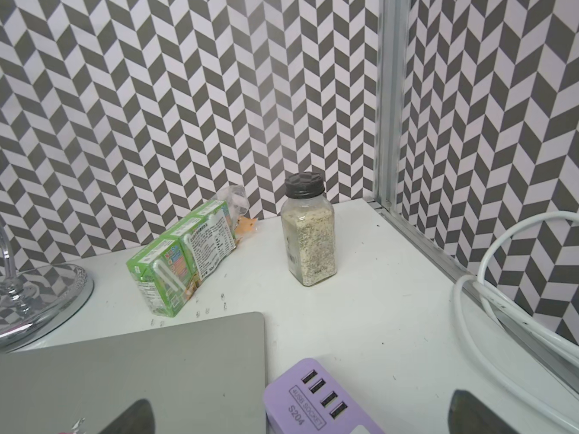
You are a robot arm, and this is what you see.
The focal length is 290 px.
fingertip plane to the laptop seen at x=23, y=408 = 3.9 inches
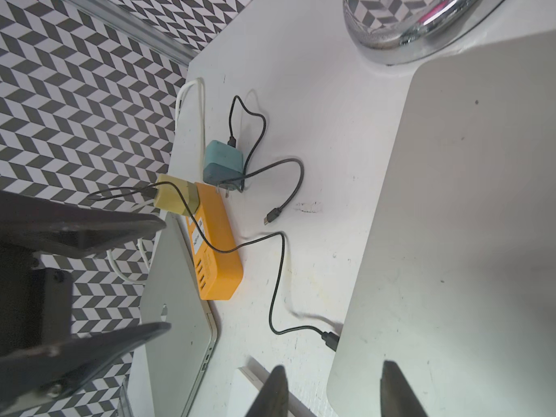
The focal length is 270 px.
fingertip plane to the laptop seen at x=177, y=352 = 7.8 inches
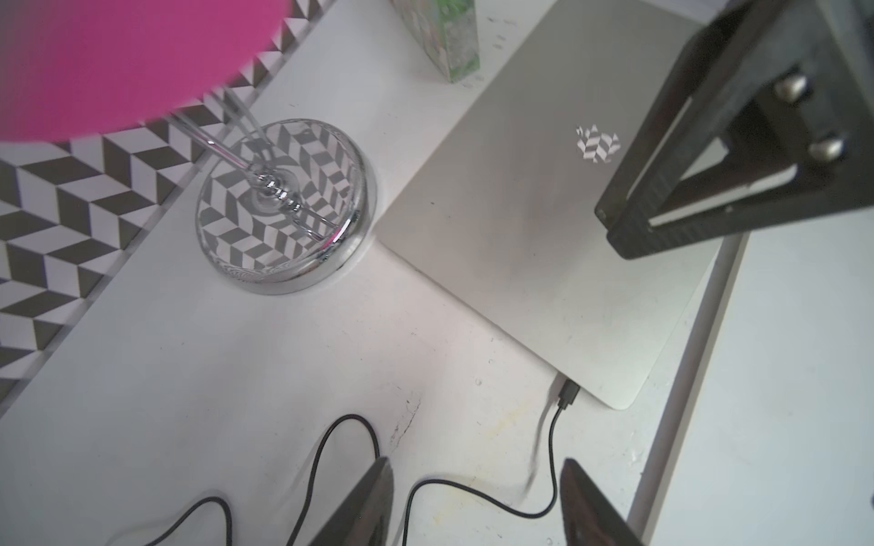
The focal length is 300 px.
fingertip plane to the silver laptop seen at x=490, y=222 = 6.7 inches
